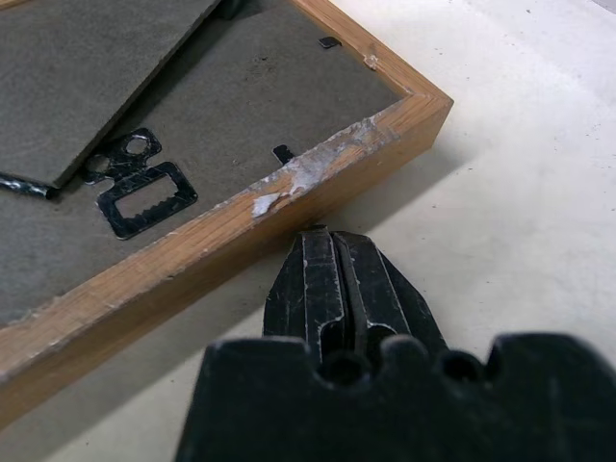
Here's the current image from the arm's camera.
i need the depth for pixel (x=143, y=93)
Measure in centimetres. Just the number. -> 12.2
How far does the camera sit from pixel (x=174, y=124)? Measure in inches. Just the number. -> 4.5
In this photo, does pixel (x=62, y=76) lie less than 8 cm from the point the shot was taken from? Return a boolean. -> False
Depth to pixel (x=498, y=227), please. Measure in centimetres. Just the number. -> 11.6
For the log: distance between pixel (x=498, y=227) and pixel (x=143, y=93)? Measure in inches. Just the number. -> 4.7
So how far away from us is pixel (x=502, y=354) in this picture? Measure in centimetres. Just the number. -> 5.8
